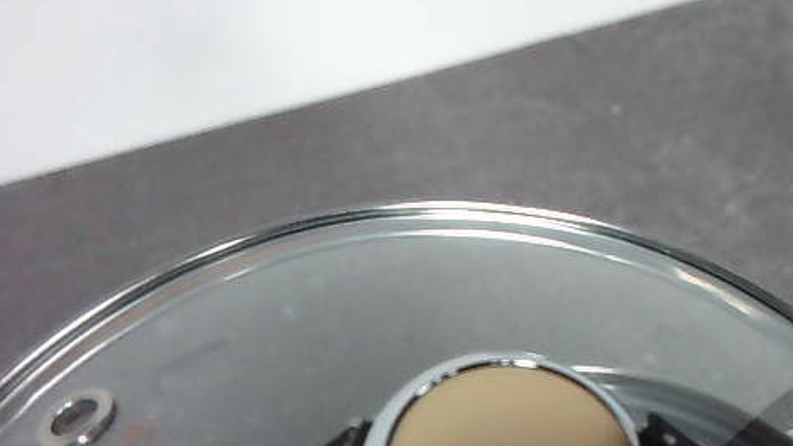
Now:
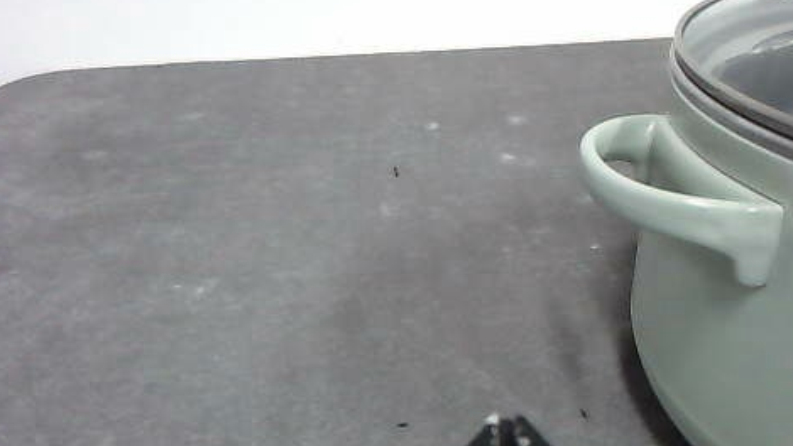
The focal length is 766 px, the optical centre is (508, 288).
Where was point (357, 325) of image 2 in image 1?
out of view
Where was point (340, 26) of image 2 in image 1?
out of view
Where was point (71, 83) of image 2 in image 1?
out of view
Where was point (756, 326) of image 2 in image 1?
out of view
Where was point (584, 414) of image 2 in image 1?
out of view
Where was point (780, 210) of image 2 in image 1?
out of view
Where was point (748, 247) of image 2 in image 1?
out of view
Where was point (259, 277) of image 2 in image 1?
out of view
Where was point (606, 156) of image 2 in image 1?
out of view
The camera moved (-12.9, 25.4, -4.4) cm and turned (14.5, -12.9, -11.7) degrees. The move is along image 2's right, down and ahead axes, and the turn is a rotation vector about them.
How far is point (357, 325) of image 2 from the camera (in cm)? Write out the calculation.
In image 1: out of view, so can't triangulate
Depth by eye ≈ 36.3 cm
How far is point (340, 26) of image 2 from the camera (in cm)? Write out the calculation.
In image 1: out of view, so can't triangulate
Depth by eye ≈ 71.9 cm
